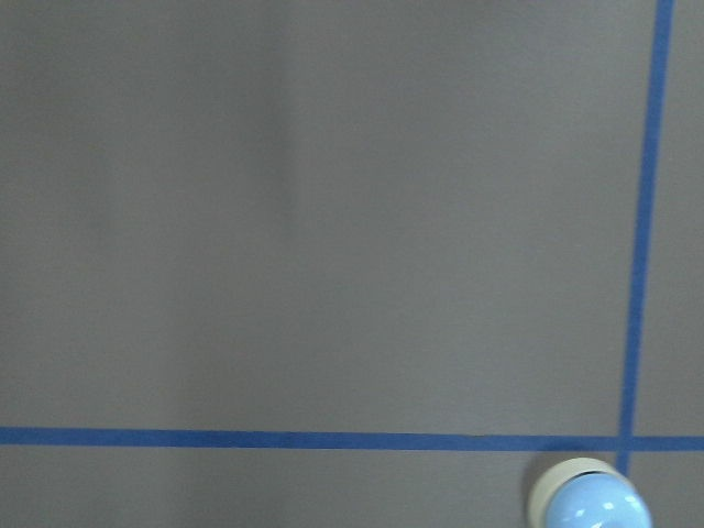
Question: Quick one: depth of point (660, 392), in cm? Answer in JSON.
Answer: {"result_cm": 31.2}

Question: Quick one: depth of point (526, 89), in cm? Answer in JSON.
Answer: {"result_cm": 27.9}

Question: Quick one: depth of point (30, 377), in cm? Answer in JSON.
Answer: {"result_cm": 27.8}

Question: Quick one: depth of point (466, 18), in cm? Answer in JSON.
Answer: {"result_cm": 27.1}

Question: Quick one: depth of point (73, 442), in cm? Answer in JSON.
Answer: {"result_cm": 28.5}

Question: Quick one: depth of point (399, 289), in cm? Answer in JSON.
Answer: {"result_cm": 28.8}

